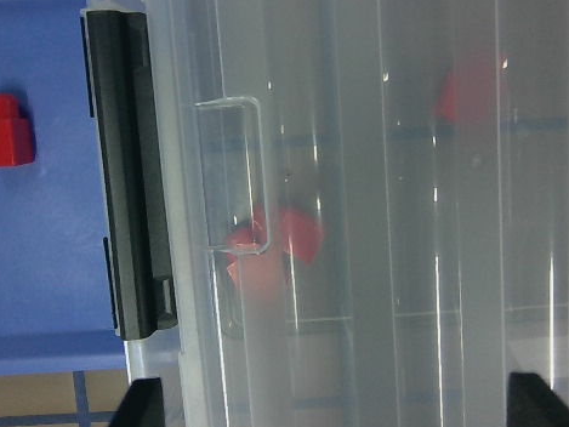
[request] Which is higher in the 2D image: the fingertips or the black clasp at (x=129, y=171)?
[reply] the black clasp at (x=129, y=171)
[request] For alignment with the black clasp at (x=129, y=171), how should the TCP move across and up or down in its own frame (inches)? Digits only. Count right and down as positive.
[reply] -3.7, -2.0
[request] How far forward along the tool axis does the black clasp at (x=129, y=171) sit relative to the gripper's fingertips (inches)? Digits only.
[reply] 5.1
